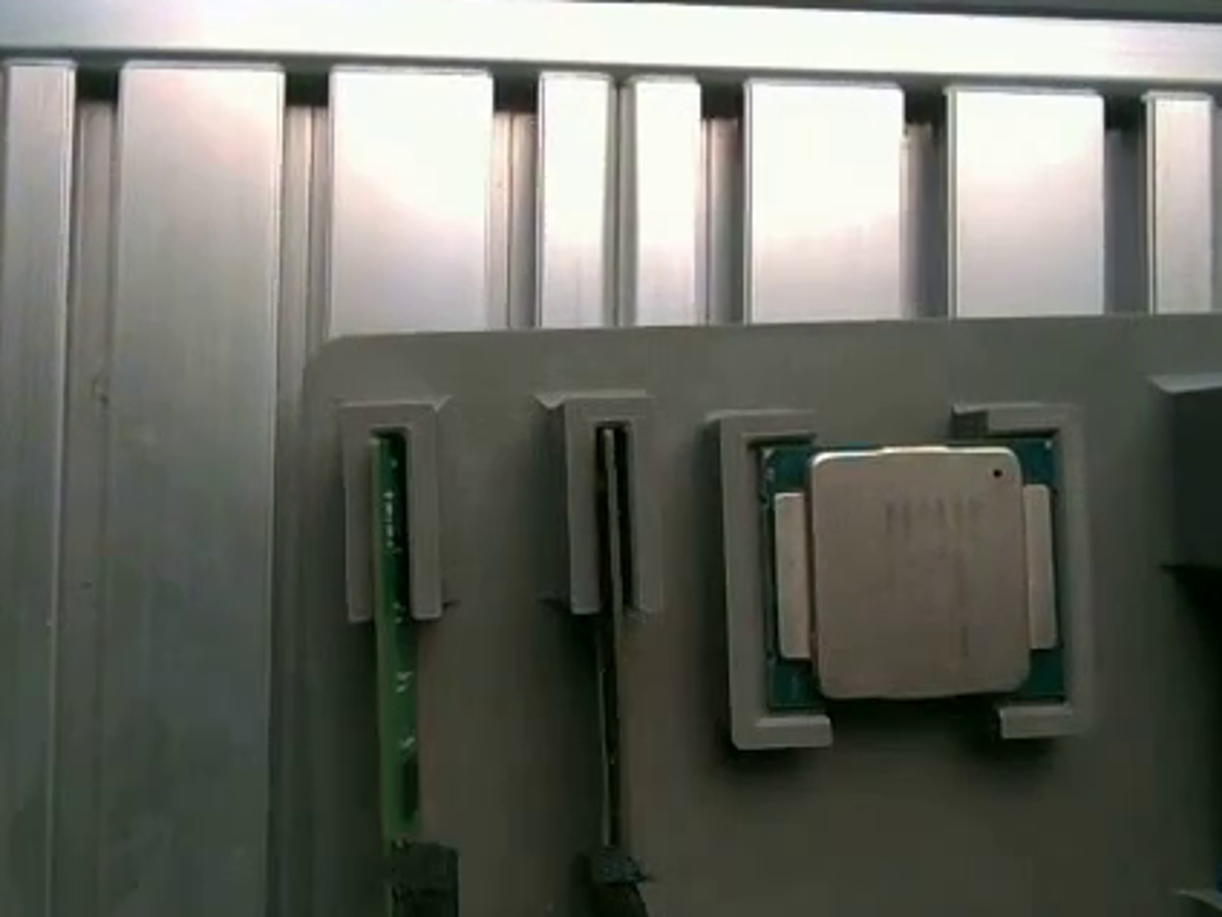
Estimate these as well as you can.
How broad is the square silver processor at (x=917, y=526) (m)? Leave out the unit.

0.037

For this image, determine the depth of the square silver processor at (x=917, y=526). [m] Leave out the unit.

0.194

